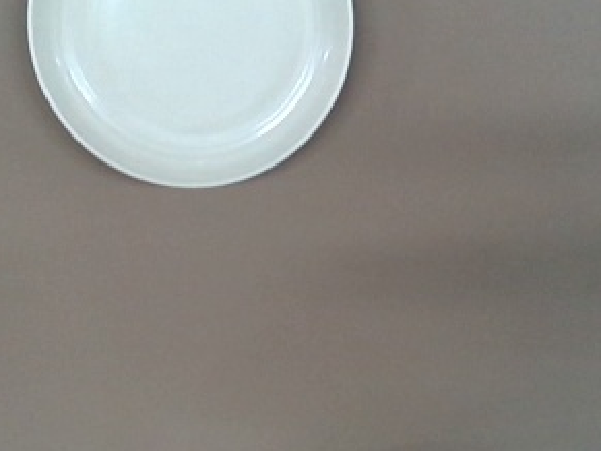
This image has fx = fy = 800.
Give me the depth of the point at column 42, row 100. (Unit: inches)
20.0 in from the camera.
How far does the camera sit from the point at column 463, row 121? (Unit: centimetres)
The depth is 53.6 cm.
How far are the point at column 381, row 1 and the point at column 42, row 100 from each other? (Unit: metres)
I'd say 0.227 m.
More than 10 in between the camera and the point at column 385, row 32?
Yes
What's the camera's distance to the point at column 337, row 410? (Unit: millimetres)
It's about 598 mm away.
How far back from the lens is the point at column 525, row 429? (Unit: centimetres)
I'd estimate 61.5 cm.
